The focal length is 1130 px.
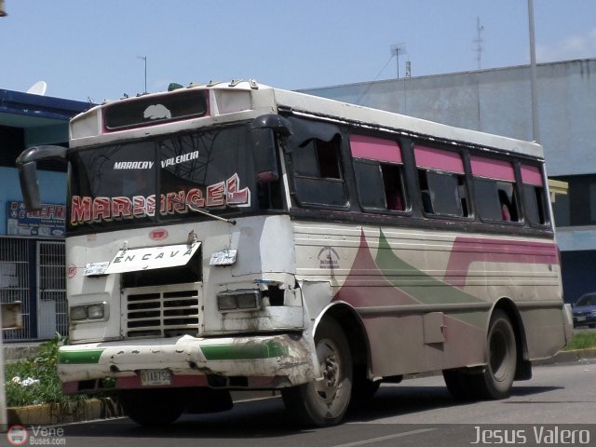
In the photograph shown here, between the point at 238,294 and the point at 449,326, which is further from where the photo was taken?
the point at 449,326

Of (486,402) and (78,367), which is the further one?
(486,402)

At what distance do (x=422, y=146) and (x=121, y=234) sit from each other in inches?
154

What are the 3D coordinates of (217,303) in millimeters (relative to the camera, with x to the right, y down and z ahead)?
(-745, 736, 10422)

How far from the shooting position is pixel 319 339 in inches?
429

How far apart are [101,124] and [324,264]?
2.73 m

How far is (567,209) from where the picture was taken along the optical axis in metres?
45.8

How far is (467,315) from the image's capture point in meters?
13.5

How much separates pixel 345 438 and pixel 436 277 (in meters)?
3.32

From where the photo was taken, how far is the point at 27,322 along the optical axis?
25.4 meters

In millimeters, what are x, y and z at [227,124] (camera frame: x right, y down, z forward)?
(-667, -941, 10695)

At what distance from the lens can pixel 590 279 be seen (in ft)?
151

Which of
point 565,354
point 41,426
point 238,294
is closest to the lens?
point 238,294

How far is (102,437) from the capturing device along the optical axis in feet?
36.0

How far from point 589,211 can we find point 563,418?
35.6 m

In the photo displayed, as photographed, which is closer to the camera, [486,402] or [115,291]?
[115,291]

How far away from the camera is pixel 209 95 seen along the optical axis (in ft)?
35.7

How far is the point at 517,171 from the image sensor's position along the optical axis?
15.4 metres

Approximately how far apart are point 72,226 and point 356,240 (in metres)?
2.92

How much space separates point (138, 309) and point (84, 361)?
0.73 m

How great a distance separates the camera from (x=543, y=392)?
1465cm

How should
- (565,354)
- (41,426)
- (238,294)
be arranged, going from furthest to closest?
(565,354) → (41,426) → (238,294)

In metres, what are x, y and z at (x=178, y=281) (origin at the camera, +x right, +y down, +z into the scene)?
(-1.14, 0.55, 10.74)
